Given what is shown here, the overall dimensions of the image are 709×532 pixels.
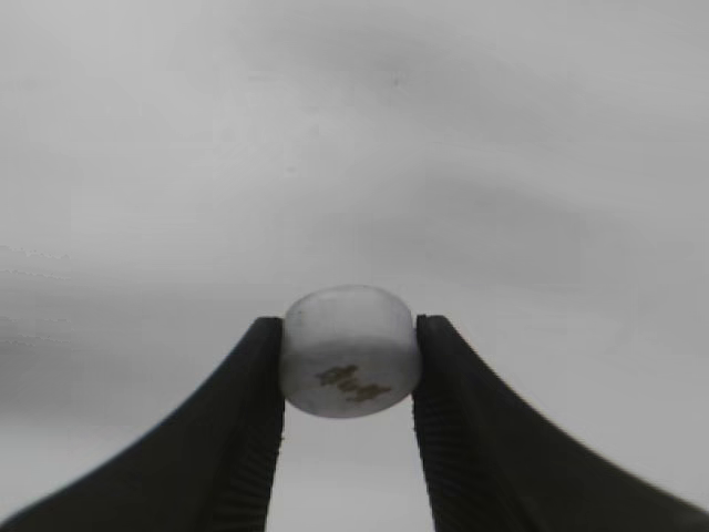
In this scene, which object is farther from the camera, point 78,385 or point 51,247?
point 78,385

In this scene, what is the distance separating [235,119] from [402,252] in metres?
0.117

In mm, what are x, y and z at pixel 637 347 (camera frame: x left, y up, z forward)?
(-183, -67, 359)

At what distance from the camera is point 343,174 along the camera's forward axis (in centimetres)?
29.1

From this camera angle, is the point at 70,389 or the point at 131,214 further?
the point at 70,389

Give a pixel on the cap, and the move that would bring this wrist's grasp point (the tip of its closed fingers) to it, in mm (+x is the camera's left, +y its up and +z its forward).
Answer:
(351, 349), offset (0, 7, -22)

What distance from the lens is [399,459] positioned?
362 mm

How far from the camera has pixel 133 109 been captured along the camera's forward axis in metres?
0.264

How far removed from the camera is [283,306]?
313 mm

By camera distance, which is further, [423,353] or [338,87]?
[338,87]

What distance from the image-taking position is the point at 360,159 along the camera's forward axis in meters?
0.290

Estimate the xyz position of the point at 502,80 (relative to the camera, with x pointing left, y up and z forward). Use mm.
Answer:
(-76, 87, 287)

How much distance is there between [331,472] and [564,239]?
209mm

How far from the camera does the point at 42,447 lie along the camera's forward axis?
321 millimetres

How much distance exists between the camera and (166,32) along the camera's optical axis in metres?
0.255

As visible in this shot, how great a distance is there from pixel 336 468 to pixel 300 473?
0.076 feet

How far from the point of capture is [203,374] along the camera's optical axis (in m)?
0.320

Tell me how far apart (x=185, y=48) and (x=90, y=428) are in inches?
8.79
